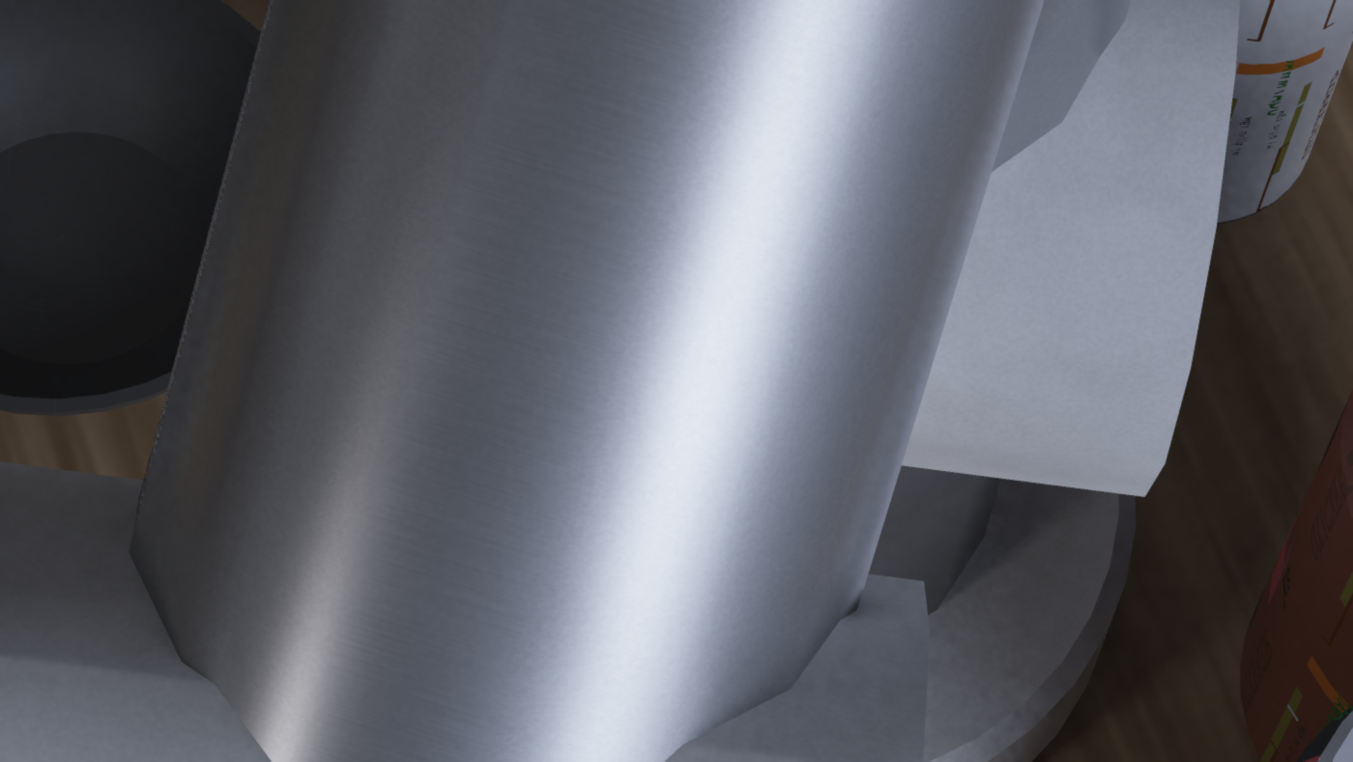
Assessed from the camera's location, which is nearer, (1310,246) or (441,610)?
(441,610)

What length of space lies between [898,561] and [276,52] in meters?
0.337

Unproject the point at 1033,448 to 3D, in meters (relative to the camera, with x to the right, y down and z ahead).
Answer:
(0.058, 0.011, 0.669)

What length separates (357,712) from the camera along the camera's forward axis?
43.5 cm

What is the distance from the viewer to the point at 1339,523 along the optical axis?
29.06 inches

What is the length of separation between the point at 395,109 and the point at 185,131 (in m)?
0.451

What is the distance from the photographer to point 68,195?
0.867 m

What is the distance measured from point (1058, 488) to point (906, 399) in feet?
1.189

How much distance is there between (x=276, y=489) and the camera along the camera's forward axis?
1.432ft

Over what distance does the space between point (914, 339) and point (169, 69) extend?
444mm

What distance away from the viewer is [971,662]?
0.795 metres

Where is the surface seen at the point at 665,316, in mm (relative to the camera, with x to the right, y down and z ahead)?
(-1, -7, 424)

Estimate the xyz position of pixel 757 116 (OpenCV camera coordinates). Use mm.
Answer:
(8, -27, 420)

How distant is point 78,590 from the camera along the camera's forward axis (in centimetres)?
45.2

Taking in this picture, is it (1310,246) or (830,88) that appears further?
(1310,246)

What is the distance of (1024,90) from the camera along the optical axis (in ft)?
2.050

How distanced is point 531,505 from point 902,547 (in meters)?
0.334

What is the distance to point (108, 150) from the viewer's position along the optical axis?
87.2 cm

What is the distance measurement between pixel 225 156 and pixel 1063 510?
19.5 centimetres

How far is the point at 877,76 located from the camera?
0.425 m
